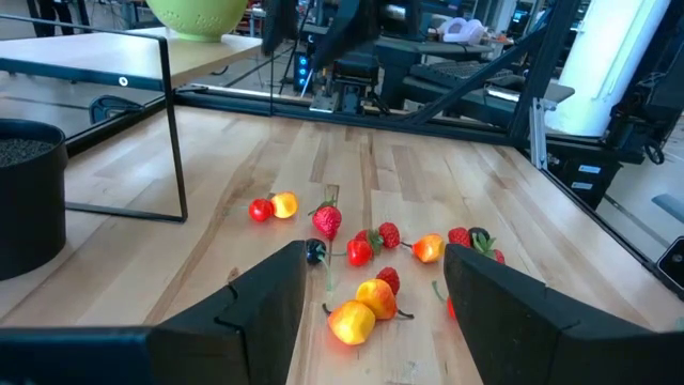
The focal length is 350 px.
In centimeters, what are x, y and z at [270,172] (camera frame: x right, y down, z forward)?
(-10.6, -3.3, 49.8)

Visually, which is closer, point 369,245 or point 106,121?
point 369,245

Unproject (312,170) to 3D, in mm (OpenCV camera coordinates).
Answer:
(-49, -38, 520)

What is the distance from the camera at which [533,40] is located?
0.660m

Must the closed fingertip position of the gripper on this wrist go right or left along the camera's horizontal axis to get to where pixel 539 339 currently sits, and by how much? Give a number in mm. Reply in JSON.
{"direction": "right", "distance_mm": 25}

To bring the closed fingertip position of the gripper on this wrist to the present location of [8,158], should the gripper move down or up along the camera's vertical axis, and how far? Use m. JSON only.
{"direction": "up", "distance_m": 0.049}

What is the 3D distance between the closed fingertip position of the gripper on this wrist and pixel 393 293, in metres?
0.208

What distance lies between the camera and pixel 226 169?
490 mm

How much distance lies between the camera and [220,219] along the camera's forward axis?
0.387 m

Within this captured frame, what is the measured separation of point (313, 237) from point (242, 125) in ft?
1.116

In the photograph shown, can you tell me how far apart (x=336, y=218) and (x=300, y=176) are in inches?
5.37

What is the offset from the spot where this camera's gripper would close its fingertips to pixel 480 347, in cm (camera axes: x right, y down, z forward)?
(2.3, 1.8, -2.5)

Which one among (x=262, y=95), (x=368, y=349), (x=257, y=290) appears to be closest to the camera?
(x=257, y=290)

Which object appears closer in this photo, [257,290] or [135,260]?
[257,290]

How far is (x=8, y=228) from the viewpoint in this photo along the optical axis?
26.3 cm

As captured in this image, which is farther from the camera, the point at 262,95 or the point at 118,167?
the point at 262,95

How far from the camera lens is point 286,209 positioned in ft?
1.304

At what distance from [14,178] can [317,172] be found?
333 millimetres

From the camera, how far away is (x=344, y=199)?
0.462 meters

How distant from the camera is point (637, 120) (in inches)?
31.47

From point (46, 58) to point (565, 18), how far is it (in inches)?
30.07

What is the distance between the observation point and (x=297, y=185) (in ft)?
1.564

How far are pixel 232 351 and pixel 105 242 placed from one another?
35.2 cm

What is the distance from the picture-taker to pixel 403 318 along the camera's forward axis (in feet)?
0.980

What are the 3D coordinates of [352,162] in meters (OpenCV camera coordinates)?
(0.011, -0.055, 0.564)

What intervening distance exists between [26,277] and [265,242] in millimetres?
199

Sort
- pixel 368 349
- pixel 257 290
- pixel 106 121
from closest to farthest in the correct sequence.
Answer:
pixel 257 290, pixel 368 349, pixel 106 121
